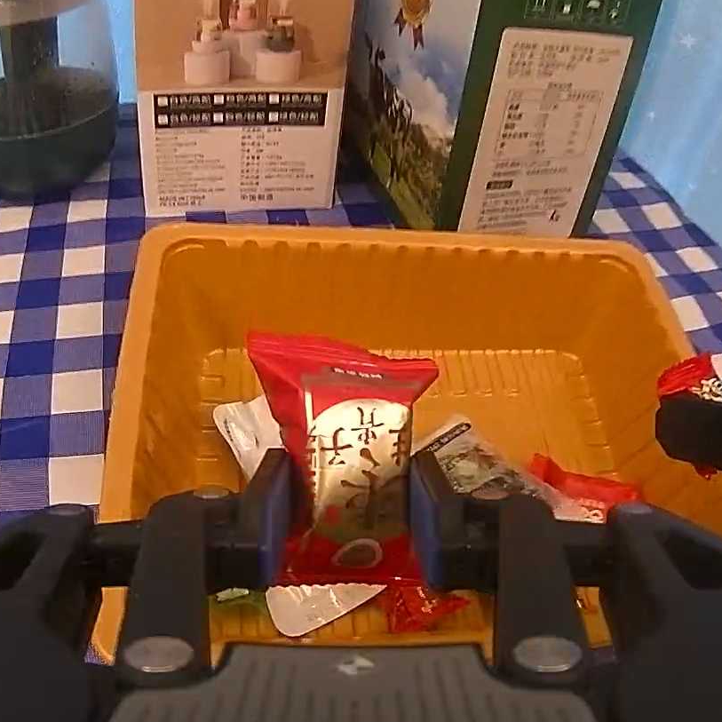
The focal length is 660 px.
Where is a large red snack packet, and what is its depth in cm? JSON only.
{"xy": [338, 400], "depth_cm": 14.9}
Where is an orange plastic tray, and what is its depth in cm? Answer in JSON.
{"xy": [551, 340], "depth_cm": 37.8}
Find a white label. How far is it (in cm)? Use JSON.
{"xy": [556, 83], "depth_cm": 35.4}
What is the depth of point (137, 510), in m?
0.222
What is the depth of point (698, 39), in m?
0.658
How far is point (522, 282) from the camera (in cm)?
35.3
